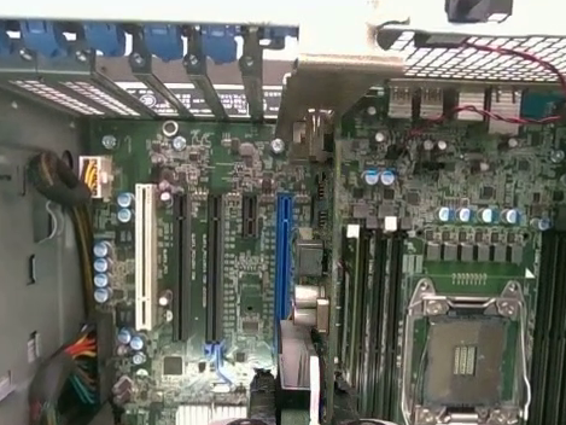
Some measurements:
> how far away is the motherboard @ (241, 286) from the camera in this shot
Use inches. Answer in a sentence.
The range from the camera to the motherboard @ (241, 286) is 11.3 in.
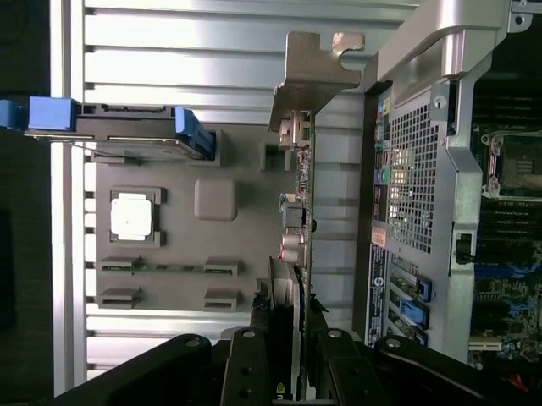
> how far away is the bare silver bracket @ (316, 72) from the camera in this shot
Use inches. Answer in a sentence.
The range from the camera to the bare silver bracket @ (316, 72) is 4.2 in.
